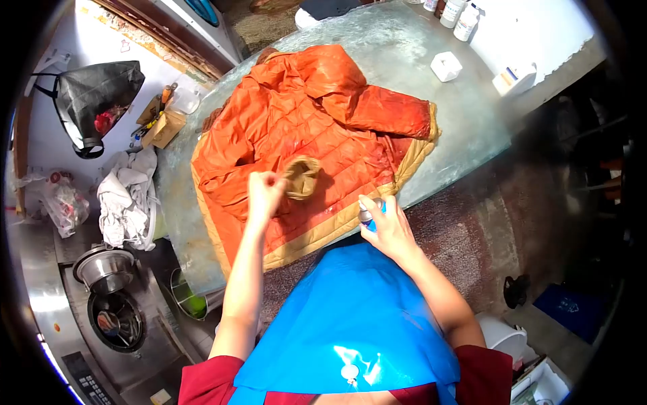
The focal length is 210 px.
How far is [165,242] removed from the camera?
3.542ft

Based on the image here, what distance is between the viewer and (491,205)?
3.792 ft

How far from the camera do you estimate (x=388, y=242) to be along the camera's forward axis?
37.1 centimetres

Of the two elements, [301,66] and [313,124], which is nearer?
[301,66]

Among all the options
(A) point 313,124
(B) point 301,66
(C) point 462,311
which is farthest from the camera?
(A) point 313,124

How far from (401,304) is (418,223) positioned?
1.105m

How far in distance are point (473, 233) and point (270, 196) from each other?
57.70 inches

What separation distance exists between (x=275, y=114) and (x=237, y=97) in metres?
0.137

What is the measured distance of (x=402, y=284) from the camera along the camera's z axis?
1.224ft

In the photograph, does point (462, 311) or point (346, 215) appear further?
point (346, 215)

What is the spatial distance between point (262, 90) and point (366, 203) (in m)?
0.493

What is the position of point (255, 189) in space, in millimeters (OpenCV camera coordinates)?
(-134, -10, 410)

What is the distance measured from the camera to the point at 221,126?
54.9cm

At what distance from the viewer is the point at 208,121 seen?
659 mm

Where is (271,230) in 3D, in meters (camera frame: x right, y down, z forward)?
(-0.146, 0.107, 0.588)

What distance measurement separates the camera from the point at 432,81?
21.42 inches

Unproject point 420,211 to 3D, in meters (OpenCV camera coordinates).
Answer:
(0.655, 0.116, 1.270)

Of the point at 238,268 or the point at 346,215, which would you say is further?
the point at 346,215

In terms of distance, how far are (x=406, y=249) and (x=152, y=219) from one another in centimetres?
104.7

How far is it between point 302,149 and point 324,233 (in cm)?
24.9

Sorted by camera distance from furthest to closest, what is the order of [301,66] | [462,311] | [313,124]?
[313,124] > [301,66] > [462,311]

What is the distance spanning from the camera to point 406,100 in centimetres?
52.6

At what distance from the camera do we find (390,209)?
15.11 inches
